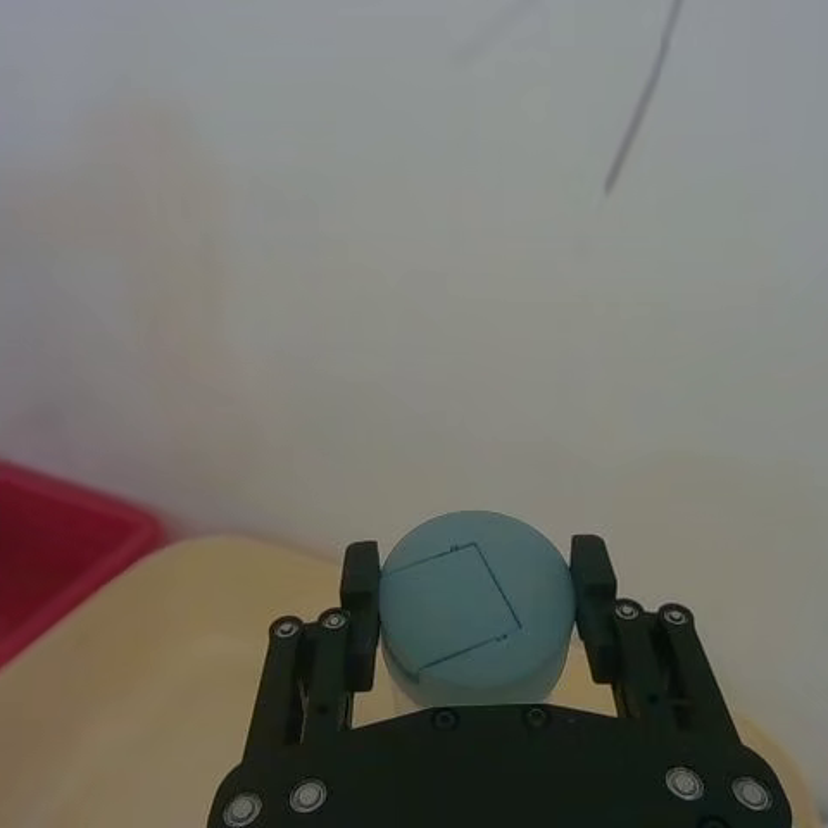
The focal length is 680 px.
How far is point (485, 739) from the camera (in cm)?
10.5
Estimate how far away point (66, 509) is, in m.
0.42
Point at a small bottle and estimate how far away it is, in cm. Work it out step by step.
Position in the image: (475, 609)
Edges: (380, 610), (575, 605)
Apparent size = √((575 - 380)² + (610 - 605)²) = 195 px
Physical size ≈ 4.6 cm
Distance = focal length × physical size / apparent size = 680 × 4.6 / 195 = 16.0 cm
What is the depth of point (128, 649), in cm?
37.4
